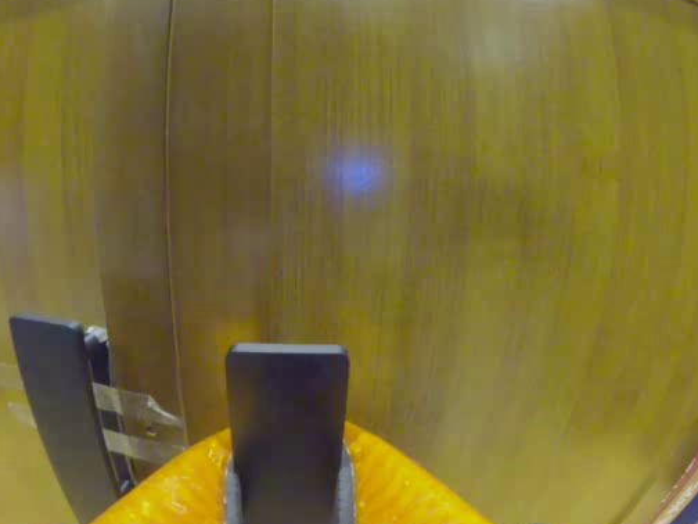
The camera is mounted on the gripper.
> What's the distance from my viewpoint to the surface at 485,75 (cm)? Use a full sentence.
The surface at 485,75 is at a depth of 13.0 cm.
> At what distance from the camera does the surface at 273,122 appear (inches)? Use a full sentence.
The surface at 273,122 sits 5.2 in from the camera.
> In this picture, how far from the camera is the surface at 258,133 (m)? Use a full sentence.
The surface at 258,133 is at a depth of 0.131 m.
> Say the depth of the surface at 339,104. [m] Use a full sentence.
The range from the camera to the surface at 339,104 is 0.132 m.
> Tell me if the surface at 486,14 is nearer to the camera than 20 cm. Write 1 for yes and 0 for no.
1
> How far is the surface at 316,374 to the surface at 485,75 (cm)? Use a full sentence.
In the real scene, the surface at 316,374 and the surface at 485,75 are separated by 11.7 cm, point to point.
